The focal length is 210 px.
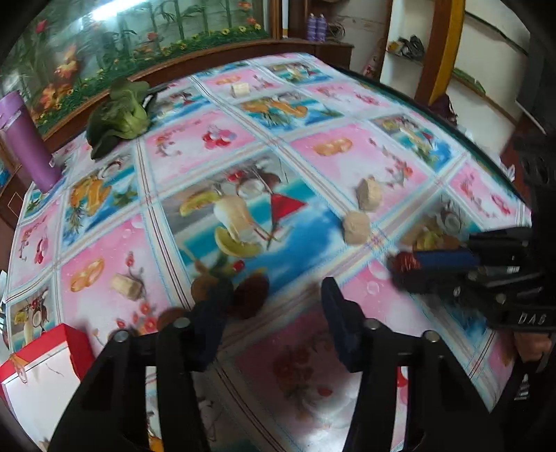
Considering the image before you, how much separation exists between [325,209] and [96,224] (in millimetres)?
233

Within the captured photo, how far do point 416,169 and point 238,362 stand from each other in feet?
0.87

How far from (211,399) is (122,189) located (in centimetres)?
22.5

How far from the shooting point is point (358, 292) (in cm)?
13.6

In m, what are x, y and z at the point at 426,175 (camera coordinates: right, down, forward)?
(0.183, -0.066, 0.207)

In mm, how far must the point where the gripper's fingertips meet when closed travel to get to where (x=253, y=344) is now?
40

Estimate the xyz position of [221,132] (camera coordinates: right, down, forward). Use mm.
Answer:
(-67, -121, 243)

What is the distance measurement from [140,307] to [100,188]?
18.0cm

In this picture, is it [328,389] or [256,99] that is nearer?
[328,389]

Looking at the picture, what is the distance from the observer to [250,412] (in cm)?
9.2

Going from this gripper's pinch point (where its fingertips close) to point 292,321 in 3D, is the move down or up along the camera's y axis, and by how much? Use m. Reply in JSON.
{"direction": "down", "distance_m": 0.023}

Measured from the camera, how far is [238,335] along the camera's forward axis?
4.75 inches

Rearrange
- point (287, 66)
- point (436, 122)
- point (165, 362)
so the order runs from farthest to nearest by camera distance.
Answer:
point (287, 66) → point (436, 122) → point (165, 362)

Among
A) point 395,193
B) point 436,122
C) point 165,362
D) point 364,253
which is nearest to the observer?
point 165,362

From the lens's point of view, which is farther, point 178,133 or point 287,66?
point 287,66

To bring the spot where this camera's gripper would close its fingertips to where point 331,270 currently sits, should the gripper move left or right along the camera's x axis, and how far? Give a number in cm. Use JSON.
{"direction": "right", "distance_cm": 3.9}

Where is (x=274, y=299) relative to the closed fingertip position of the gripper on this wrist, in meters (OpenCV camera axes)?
(0.000, 0.011, 0.004)

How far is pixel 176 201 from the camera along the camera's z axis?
0.18m

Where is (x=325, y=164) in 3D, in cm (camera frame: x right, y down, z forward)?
(5.0, -6.6, 20.7)

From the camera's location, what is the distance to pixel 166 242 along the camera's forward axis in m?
0.16

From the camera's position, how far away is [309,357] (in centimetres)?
11.2

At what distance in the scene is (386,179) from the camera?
0.20 meters

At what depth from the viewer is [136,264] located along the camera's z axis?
14.6cm

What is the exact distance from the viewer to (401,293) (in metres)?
0.13

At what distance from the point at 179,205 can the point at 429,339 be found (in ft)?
0.66

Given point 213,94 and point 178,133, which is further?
point 213,94

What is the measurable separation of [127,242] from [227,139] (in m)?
0.16
